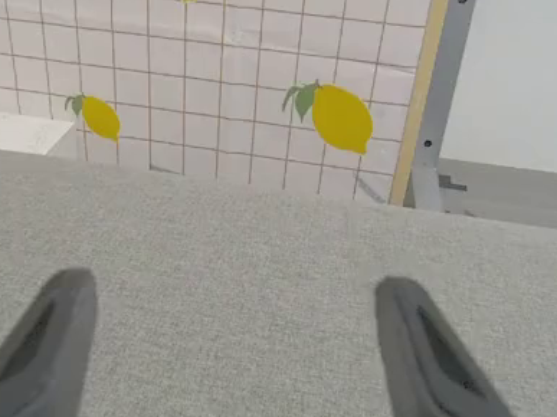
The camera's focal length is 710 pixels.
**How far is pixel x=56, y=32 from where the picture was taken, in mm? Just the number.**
934

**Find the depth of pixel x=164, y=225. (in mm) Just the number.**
399

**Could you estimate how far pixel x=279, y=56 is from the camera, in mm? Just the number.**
910

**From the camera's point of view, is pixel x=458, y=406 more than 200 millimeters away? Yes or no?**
No.

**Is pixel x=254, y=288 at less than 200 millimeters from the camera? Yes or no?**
No.

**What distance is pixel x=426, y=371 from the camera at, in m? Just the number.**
0.091

